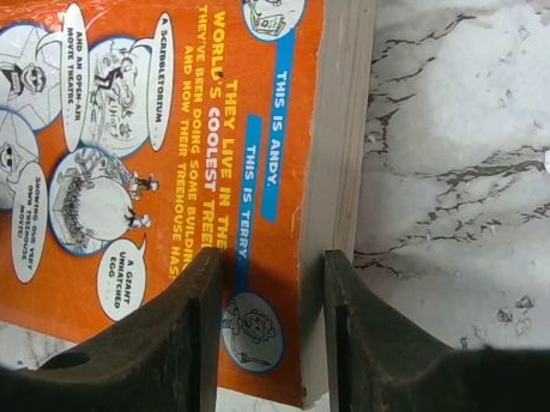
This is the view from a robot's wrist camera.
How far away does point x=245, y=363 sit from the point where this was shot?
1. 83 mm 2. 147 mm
2. 147 mm
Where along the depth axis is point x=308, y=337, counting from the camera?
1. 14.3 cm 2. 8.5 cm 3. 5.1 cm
1. 14.3 cm
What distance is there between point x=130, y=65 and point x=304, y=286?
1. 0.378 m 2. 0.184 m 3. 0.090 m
3. 0.090 m
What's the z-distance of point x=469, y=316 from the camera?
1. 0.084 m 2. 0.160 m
2. 0.160 m
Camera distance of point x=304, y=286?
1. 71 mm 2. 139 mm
2. 139 mm
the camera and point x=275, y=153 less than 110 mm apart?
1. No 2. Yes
1. No
